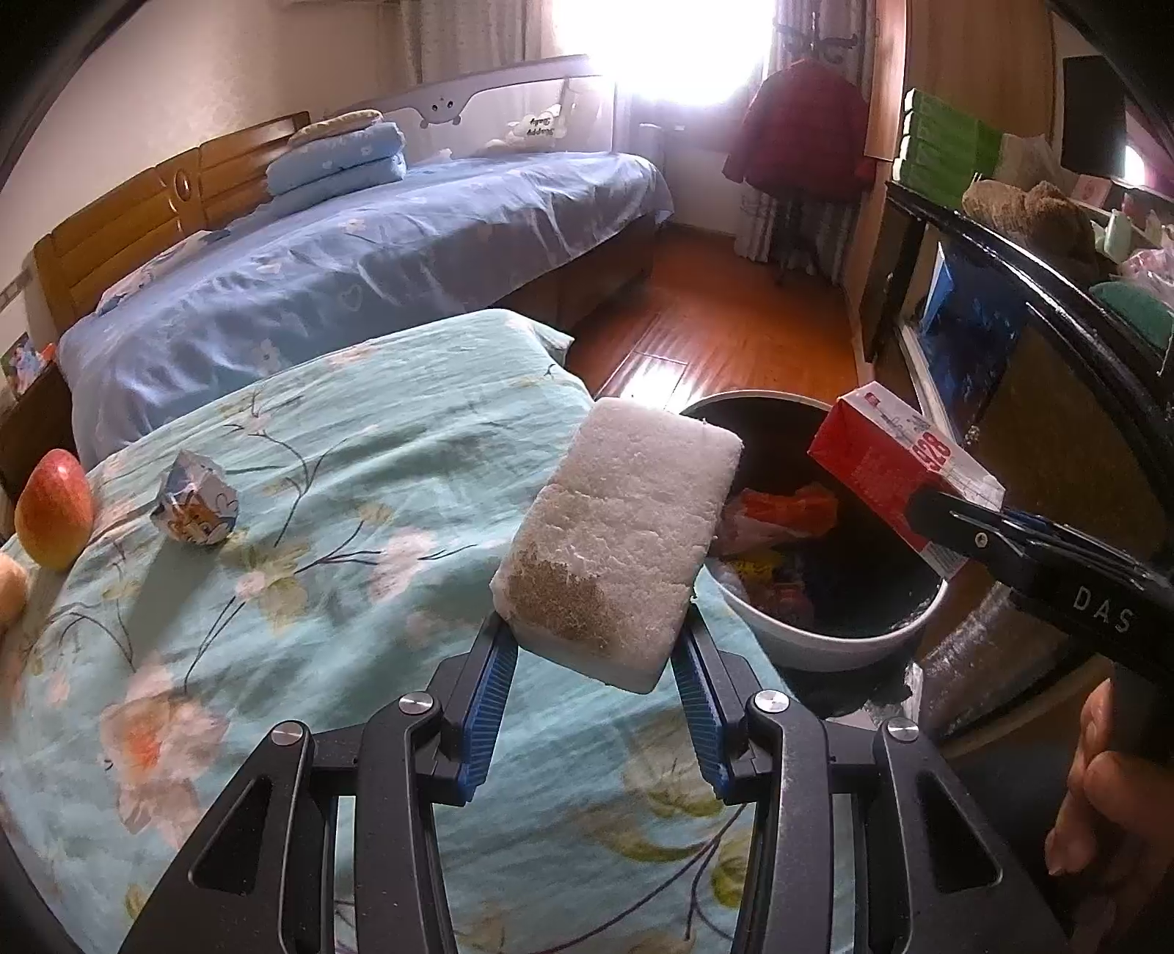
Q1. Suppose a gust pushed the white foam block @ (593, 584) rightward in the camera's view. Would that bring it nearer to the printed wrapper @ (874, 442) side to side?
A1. Yes.

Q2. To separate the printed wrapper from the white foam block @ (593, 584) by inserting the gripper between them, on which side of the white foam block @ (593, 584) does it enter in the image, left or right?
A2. Right.

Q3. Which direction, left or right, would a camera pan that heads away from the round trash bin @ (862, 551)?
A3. Left.

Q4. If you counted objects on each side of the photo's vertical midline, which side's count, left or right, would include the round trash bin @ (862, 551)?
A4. Right.

